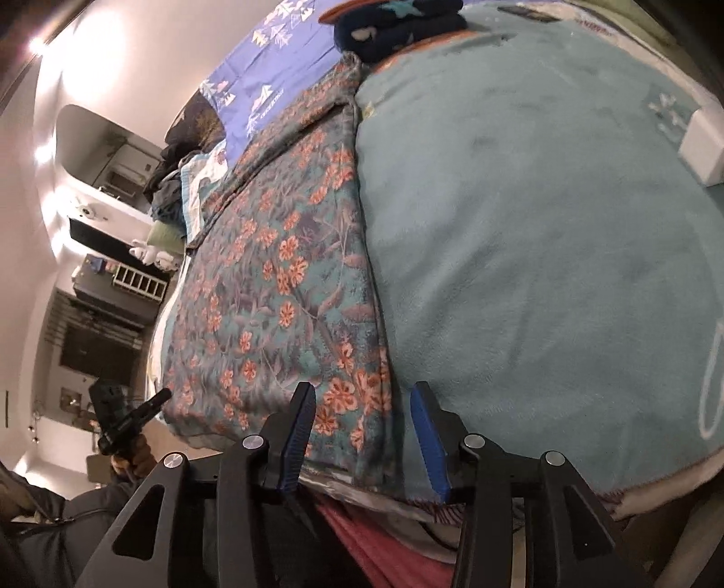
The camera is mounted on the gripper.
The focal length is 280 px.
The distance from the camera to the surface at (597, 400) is 65 millimetres.
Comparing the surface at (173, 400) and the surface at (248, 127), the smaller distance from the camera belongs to the surface at (173, 400).
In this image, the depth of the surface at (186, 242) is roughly 1200 millimetres.
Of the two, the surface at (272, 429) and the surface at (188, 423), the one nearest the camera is the surface at (272, 429).
